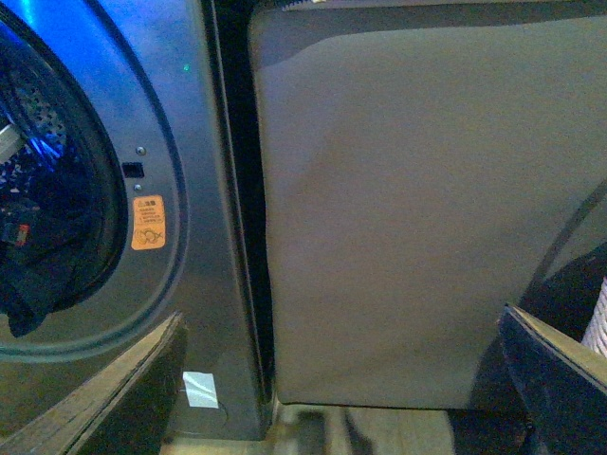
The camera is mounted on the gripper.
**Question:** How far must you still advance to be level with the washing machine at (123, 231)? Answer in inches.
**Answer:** 10.5 in

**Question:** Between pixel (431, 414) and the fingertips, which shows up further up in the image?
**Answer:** the fingertips

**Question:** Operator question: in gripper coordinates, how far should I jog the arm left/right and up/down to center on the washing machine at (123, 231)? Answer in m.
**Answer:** 0.199 m left, 0.129 m down

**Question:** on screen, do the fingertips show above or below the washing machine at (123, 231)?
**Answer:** below

